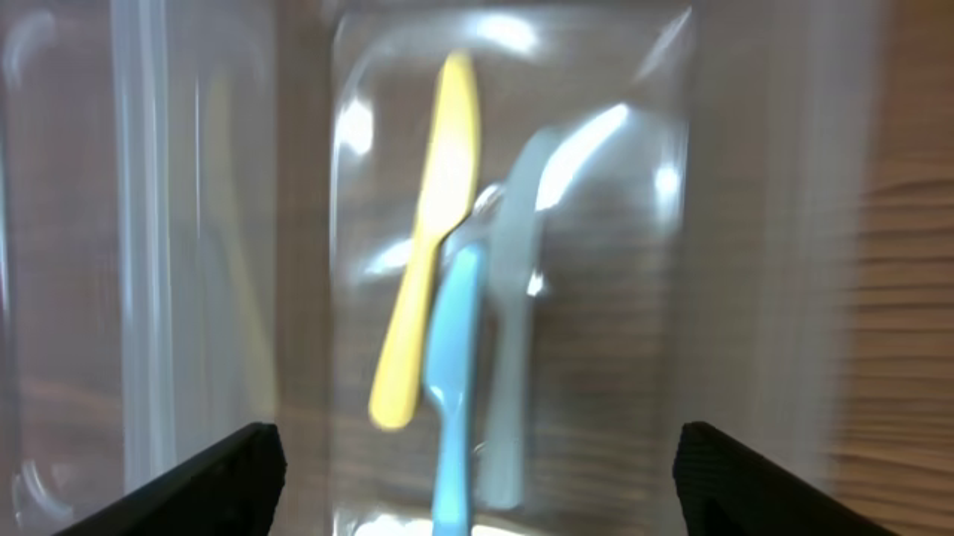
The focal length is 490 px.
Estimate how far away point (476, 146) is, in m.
0.22
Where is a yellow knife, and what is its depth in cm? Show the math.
Pixel: (449, 183)
Endpoints: (393, 429), (471, 64)
Size in pixels = √((471 − 393)² + (429 − 64)²) = 373 px
Physical size ≈ 17.6 cm
Depth = focal length × physical size ÷ size in pixels = 490 × 17.6 ÷ 373 = 23.1 cm
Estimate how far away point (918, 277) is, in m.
0.20
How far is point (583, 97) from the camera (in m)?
0.21
